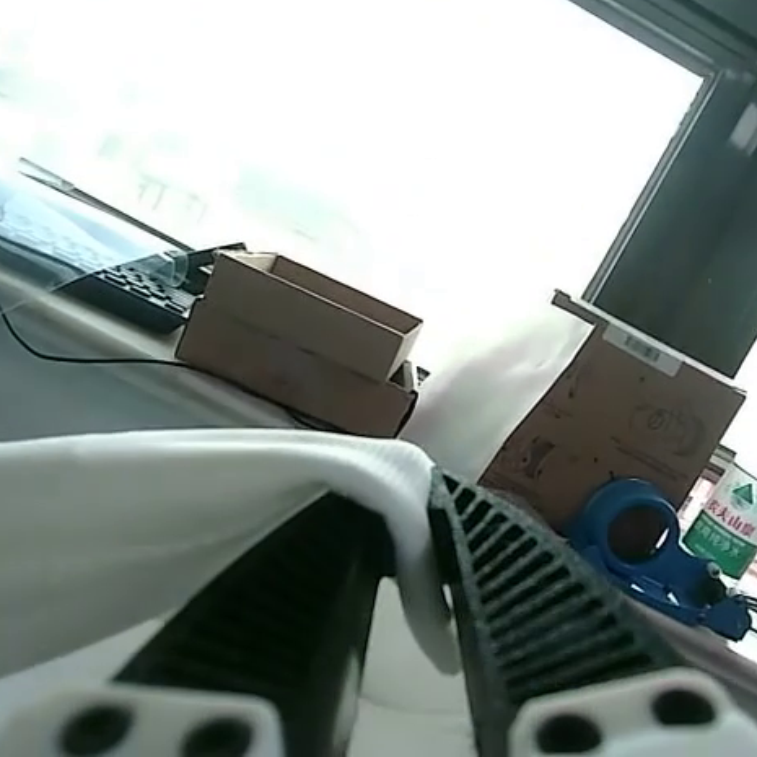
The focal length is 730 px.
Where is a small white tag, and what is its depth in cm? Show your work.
Position in the image: (619, 337)
Edge pixels: (605, 328), (678, 369)
Size in pixels = √((678 - 605)² + (369 - 328)²) = 84 px
True size ≈ 6.9 cm
Distance from the camera = focal length × true size / size in pixels = 730 × 6.9 / 84 = 60.0 cm
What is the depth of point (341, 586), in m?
0.101
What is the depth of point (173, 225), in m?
0.816
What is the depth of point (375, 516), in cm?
11.9
